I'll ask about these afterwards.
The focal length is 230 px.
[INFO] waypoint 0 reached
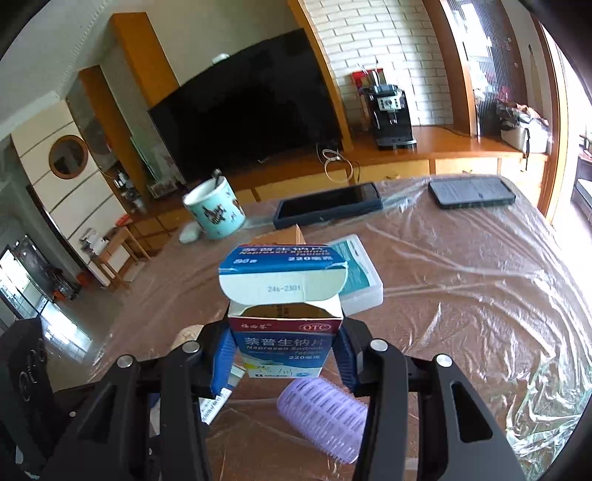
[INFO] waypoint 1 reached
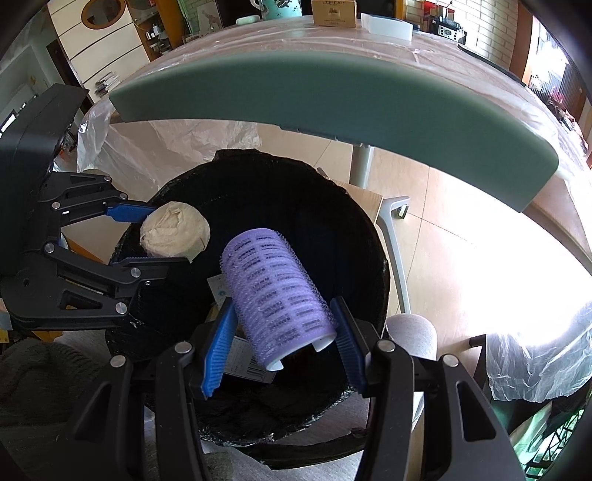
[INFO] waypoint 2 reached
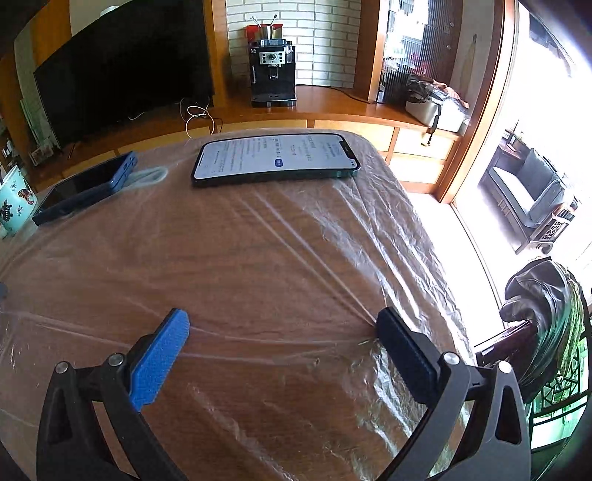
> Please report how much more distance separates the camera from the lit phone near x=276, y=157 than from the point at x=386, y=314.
About 85 mm.
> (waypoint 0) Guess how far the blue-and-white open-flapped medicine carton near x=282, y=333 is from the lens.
About 91 mm.
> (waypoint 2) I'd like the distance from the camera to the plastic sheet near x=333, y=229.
About 146 mm.
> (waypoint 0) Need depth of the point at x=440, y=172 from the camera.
About 959 mm.
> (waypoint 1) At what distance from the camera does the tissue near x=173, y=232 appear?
About 154 mm.
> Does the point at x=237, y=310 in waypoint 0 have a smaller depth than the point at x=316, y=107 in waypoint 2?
Yep.
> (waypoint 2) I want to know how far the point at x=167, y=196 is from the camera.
About 169 mm.
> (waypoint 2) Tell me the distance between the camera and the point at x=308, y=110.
About 934 mm.
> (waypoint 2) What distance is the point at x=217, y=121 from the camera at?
About 893 mm.
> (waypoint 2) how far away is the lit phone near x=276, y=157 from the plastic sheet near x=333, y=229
About 86 mm.
